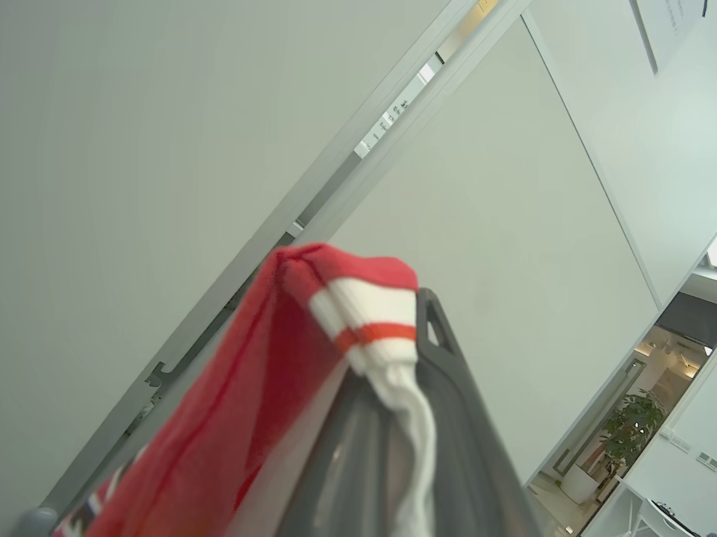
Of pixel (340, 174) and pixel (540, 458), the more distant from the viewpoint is pixel (540, 458).
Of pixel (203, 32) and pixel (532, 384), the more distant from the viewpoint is pixel (532, 384).
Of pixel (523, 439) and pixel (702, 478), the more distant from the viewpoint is pixel (702, 478).
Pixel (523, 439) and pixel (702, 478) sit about 2.777 m from each other.
